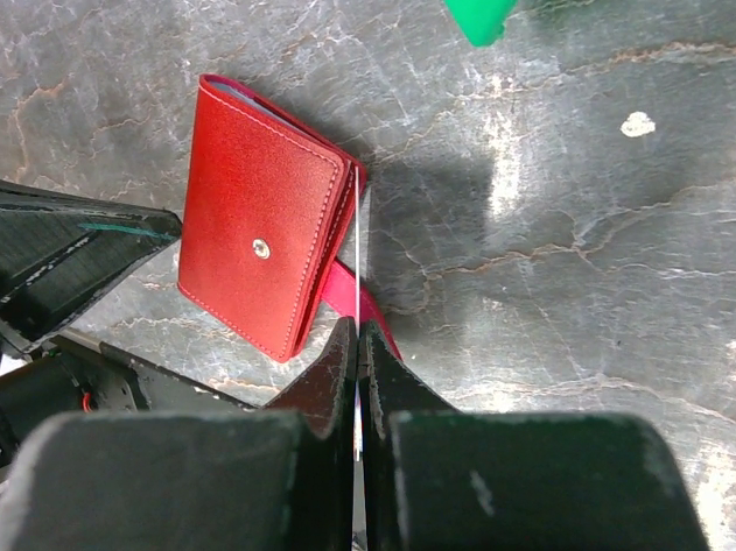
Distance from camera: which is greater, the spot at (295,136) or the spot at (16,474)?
The spot at (295,136).

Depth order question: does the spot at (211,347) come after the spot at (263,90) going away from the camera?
Yes.

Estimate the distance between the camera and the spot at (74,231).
194 mm.

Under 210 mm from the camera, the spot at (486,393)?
Yes.

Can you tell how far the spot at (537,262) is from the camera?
142 mm.

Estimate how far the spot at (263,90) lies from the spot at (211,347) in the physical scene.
155 mm.

